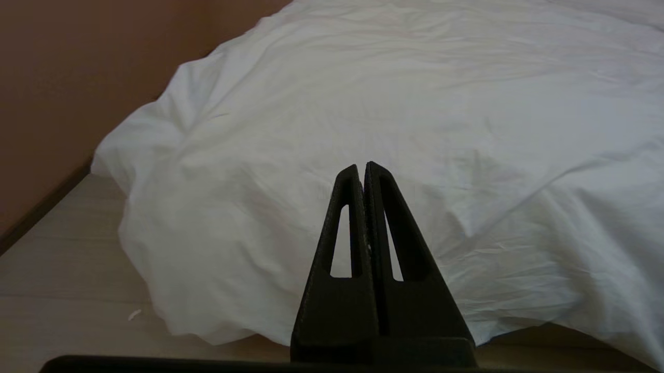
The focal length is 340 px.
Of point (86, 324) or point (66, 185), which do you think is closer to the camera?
point (86, 324)

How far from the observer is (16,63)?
0.97 metres

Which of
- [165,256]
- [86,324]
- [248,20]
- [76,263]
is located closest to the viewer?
[165,256]

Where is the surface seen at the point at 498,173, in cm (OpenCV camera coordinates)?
(20.7, -1.9, 42.1)

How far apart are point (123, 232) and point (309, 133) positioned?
303 mm

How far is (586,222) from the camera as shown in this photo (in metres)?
0.42

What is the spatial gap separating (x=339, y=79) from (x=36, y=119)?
108.0 cm

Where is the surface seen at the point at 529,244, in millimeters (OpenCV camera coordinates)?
(257, 73, 439)

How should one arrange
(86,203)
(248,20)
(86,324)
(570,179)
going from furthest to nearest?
(248,20), (86,203), (86,324), (570,179)

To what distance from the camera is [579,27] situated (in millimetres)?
1056

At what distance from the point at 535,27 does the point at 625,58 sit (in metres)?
0.28

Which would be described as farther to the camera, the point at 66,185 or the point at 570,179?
the point at 66,185

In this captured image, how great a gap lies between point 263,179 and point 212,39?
8.186 feet

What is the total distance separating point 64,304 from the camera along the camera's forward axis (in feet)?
2.75

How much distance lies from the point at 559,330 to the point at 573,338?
3.9 cm

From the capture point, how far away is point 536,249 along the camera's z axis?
441 mm

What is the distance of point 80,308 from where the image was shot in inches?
32.74

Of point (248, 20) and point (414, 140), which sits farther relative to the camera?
point (248, 20)

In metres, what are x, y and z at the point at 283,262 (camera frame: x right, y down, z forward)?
(-0.067, 0.102, 0.469)

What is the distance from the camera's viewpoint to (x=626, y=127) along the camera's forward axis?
0.46 m

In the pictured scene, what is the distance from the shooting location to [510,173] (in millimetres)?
420

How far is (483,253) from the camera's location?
1.491 ft

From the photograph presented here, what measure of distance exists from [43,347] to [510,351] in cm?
108.0
